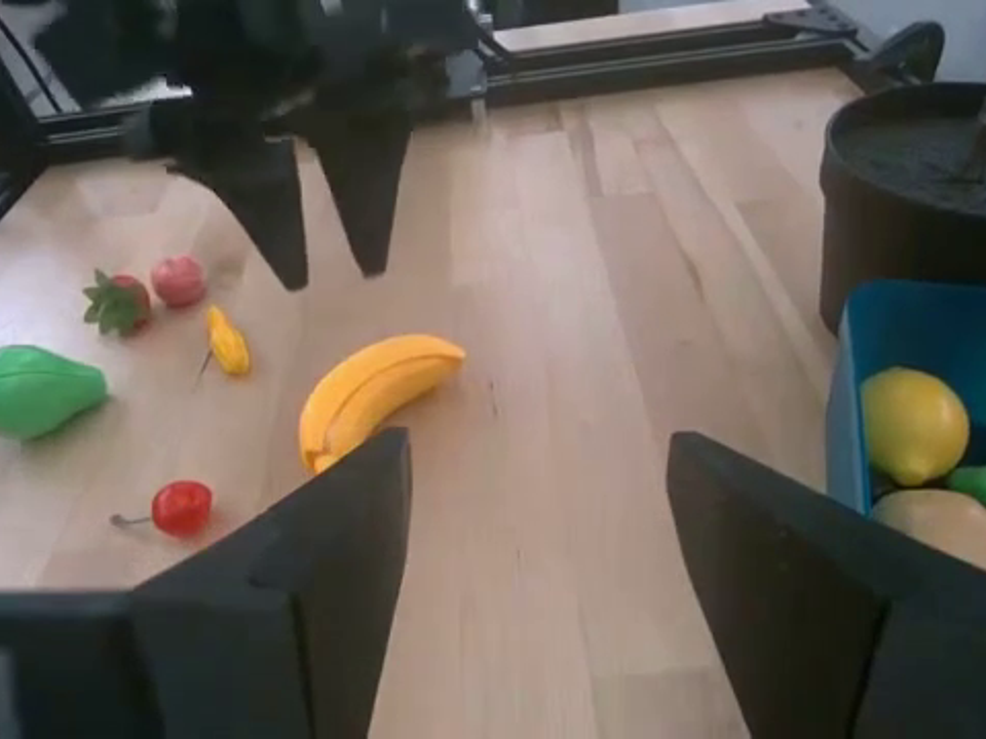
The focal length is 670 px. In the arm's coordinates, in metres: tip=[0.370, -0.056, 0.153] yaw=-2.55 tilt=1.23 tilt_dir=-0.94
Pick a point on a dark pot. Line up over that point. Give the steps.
Dark pot: at (896, 237)
Spot straight below the gripper: below the image
Gap right in the image ≈ 0.157 m
Gap up in the image ≈ 0.171 m
Image right, in the arm's axes = (cos(yaw), sin(yaw)) = (cos(-2.55), sin(-2.55)) = (-0.830, -0.558)
Image up, in the arm's axes = (-sin(yaw), cos(yaw)) = (0.558, -0.830)
Move = gap right × image right + gap up × image up = 0.157 × (-0.830, -0.558) + 0.171 × (0.558, -0.830) = (-0.035, -0.230) m
Goal = tip + move = (0.370, -0.056) + (-0.035, -0.230) = (0.335, -0.286) m
Length of the move = √((-0.035)² + (-0.230)²) = 0.233 m
Lined up to begin with (within 0.02 m)? 0.233 ≥ 0.02, so no
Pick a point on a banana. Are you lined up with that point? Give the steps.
Banana: at (403, 366)
Spot straight below the gripper: below the image
Gap right in the image ≈ -0.060 m
Gap up in the image ≈ 0.176 m
Image right, in the arm's axes = (cos(yaw), sin(yaw)) = (cos(-2.55), sin(-2.55)) = (-0.830, -0.558)
Image up, in the arm's axes = (-sin(yaw), cos(yaw)) = (0.558, -0.830)
Move = gap right × image right + gap up × image up = -0.060 × (-0.830, -0.558) + 0.176 × (0.558, -0.830) = (0.148, -0.113) m
Goal = tip + move = (0.370, -0.056) + (0.148, -0.113) = (0.518, -0.169) m
Length of the move = √(0.148² + (-0.113)²) = 0.186 m
Lined up (within 0.02 m)? 0.186 ≥ 0.02, so no
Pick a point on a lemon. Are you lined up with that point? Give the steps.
Lemon: at (915, 413)
Spot straight below the gripper: below the image
Gap right in the image ≈ 0.149 m
Gap up in the image ≈ 0.112 m
Image right, in the arm's axes = (cos(yaw), sin(yaw)) = (cos(-2.55), sin(-2.55)) = (-0.830, -0.558)
Image up, in the arm's axes = (-sin(yaw), cos(yaw)) = (0.558, -0.830)
Move = gap right × image right + gap up × image up = 0.149 × (-0.830, -0.558) + 0.112 × (0.558, -0.830) = (-0.061, -0.176) m
Goal = tip + move = (0.370, -0.056) + (-0.061, -0.176) = (0.309, -0.232) m
Length of the move = √((-0.061)² + (-0.176)²) = 0.186 m
Lined up (within 0.02 m)? 0.186 ≥ 0.02, so no
